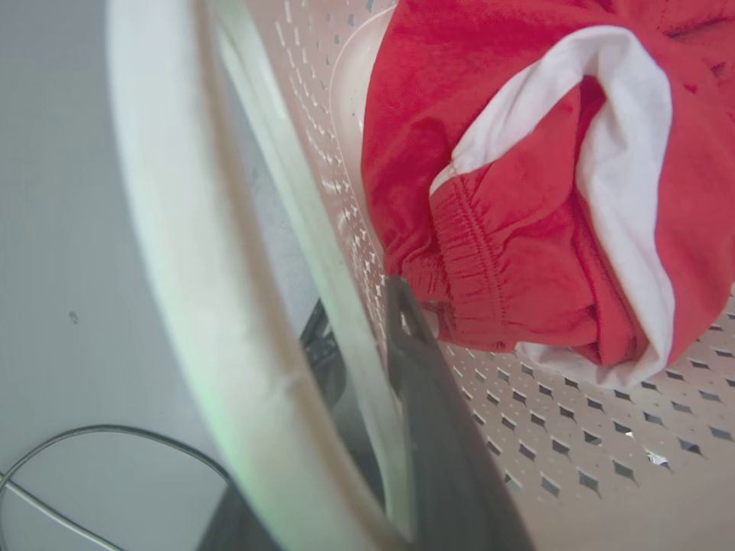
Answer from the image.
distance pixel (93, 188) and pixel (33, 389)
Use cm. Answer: I'd say 21.3cm.
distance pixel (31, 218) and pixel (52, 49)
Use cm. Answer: I'd say 18.5cm.
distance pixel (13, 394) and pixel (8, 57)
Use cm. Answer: I'd say 35.9cm.
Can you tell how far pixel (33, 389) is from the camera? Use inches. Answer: That's 14.4in.
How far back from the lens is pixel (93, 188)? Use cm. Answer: It's 41.0cm away.
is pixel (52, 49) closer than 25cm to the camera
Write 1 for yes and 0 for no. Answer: 0
